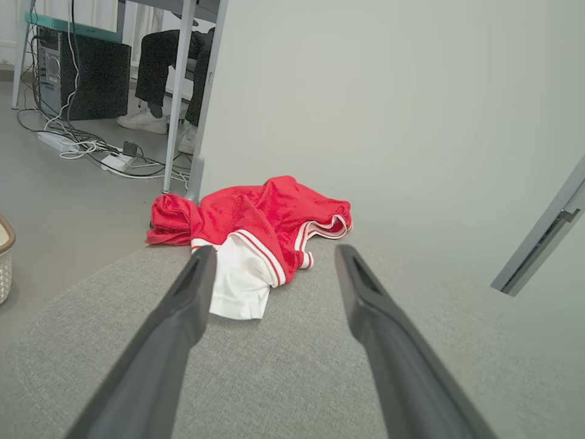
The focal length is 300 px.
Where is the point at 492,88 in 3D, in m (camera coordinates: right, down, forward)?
(0.441, -0.290, 0.661)

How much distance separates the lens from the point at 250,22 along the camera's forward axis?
797 millimetres

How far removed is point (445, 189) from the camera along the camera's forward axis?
772mm

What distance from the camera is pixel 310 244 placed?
0.37 meters

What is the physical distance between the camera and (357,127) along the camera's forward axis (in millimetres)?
801

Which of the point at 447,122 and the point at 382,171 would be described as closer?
the point at 447,122

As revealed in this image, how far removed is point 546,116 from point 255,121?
0.71 m

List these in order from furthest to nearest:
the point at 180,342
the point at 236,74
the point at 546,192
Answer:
1. the point at 236,74
2. the point at 546,192
3. the point at 180,342

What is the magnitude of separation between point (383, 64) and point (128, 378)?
0.82 m

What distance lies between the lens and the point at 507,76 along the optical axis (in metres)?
0.64

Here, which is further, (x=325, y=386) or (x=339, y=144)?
(x=339, y=144)

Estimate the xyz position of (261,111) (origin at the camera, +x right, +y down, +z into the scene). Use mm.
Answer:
(-92, -322, 885)

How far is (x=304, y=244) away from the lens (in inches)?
14.40

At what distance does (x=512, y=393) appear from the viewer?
0.26 metres

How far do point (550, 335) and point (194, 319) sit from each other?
1.450 feet

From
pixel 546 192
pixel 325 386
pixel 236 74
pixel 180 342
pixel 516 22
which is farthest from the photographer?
pixel 236 74

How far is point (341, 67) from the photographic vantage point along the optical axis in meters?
0.76

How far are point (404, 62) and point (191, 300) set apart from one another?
796 mm

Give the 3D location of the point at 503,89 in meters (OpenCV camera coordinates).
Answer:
(0.461, -0.284, 0.655)

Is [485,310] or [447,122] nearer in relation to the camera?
[485,310]

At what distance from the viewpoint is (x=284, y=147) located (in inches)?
35.50

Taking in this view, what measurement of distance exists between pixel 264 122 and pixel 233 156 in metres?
0.16

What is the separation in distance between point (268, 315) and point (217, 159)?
2.751 ft
